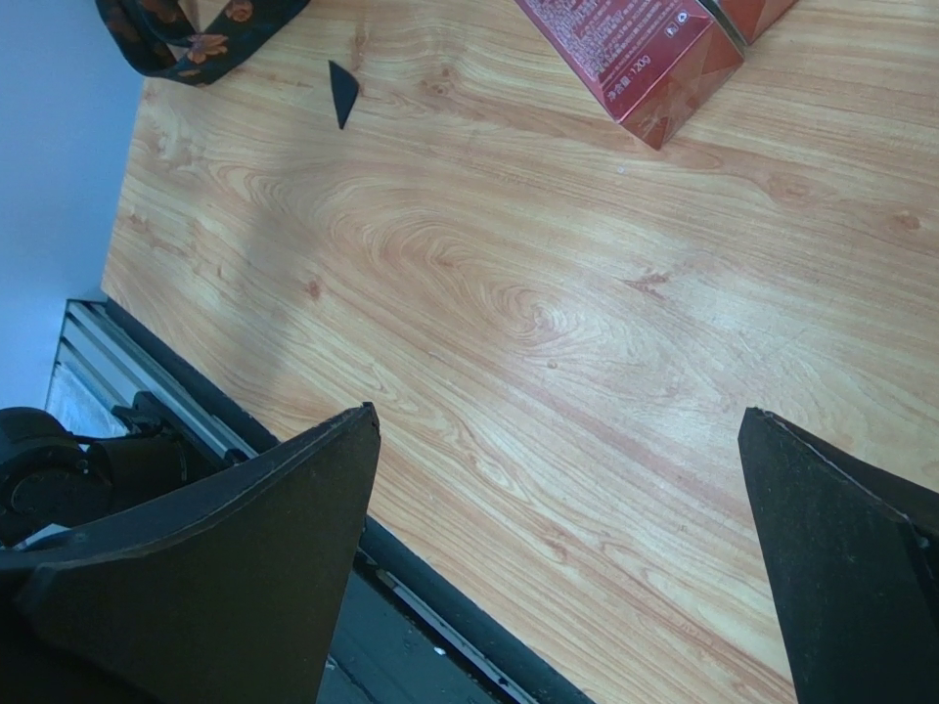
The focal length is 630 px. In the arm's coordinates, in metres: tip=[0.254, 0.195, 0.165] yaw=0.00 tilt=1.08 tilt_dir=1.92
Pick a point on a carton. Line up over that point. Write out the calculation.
Carton: at (650, 52)
Where the gripper would land: (747, 414)
Gap right in the image ~ -0.021 m
Gap up in the image ~ 0.151 m
Image right, in the arm's axes = (cos(yaw), sin(yaw)) = (cos(0.00), sin(0.00)) = (1.000, 0.000)
Image up, in the arm's axes = (-sin(yaw), cos(yaw)) = (0.000, 1.000)
Move = gap right * image right + gap up * image up = -0.021 * (1.000, 0.000) + 0.151 * (0.000, 1.000) = (-0.021, 0.151) m
Target = tip + move = (0.254, 0.195) + (-0.021, 0.151) = (0.233, 0.346) m
Length of the move = sqrt((-0.021)**2 + 0.151**2) = 0.152 m
Lined up to begin with (within 0.02 m)? 0.152 >= 0.02, so no
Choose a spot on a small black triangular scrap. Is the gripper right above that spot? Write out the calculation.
Small black triangular scrap: at (342, 79)
Where the gripper would land: (747, 414)
Gap right in the image ~ -0.274 m
Gap up in the image ~ 0.233 m
Image right, in the arm's axes = (cos(yaw), sin(yaw)) = (cos(0.00), sin(0.00)) = (1.000, 0.000)
Image up, in the arm's axes = (-sin(yaw), cos(yaw)) = (0.000, 1.000)
Move = gap right * image right + gap up * image up = -0.274 * (1.000, 0.000) + 0.233 * (0.000, 1.000) = (-0.274, 0.233) m
Target = tip + move = (0.254, 0.195) + (-0.274, 0.233) = (-0.020, 0.428) m
Length of the move = sqrt((-0.274)**2 + 0.233**2) = 0.360 m
Lined up (within 0.02 m)? 0.360 >= 0.02, so no
